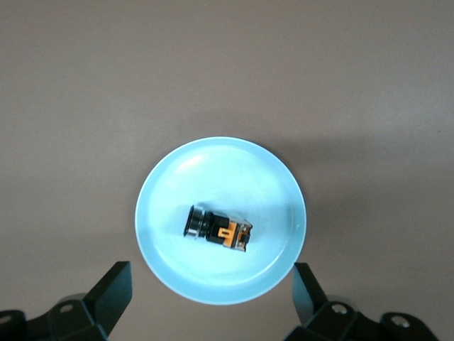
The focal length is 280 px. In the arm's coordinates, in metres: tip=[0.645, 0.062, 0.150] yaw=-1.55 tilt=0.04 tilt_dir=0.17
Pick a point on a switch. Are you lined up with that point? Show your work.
Switch: pixel (220, 229)
Going straight down, the gripper lands at: (220, 229)
Gap right in the picture ≈ 0.000 m
Gap up in the picture ≈ 0.001 m
Picture right, in the arm's axes = (cos(yaw), sin(yaw)) = (cos(-1.55), sin(-1.55)) = (0.021, -1.000)
Picture up, in the arm's axes = (-sin(yaw), cos(yaw)) = (1.000, 0.021)
Move = gap right × picture right + gap up × picture up = 0.000 × (0.021, -1.000) + 0.001 × (1.000, 0.021) = (0.001, 0.000) m
Goal = tip + move = (0.645, 0.062) + (0.001, 0.000) = (0.646, 0.062) m
Length of the move = √(0.001² + 0.000²) = 0.001 m
Lined up (within 0.02 m)? 0.001 < 0.02, so yes
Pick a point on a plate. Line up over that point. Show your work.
Plate: pixel (213, 178)
Going straight down, the gripper lands at: (220, 229)
Gap right in the picture ≈ -0.007 m
Gap up in the picture ≈ 0.050 m
Picture right, in the arm's axes = (cos(yaw), sin(yaw)) = (cos(-1.55), sin(-1.55)) = (0.021, -1.000)
Picture up, in the arm's axes = (-sin(yaw), cos(yaw)) = (1.000, 0.021)
Move = gap right × picture right + gap up × picture up = -0.007 × (0.021, -1.000) + 0.050 × (1.000, 0.021) = (0.050, 0.008) m
Goal = tip + move = (0.645, 0.062) + (0.050, 0.008) = (0.695, 0.070) m
Length of the move = √(0.050² + 0.008²) = 0.051 m
Lined up to begin with (within 0.02 m)? 0.051 ≥ 0.02, so no
